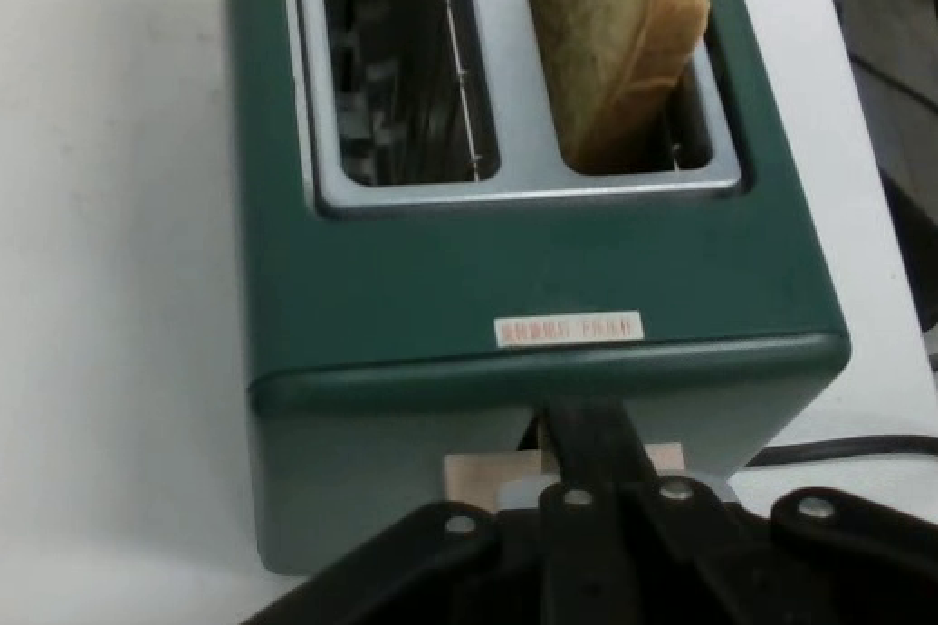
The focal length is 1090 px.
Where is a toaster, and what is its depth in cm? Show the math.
Position in the image: (448, 281)
Endpoints: (241, 239), (807, 206)
Span in pixels = sqrt((807 - 241)**2 + (239 - 206)**2) = 567 px
Real span ~ 12.1 cm
Distance from the camera = focal length * real span / span in pixels = 1090 * 12.1 / 567 = 23.3 cm
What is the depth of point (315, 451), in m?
0.231
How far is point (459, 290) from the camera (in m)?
0.219
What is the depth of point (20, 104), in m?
0.419
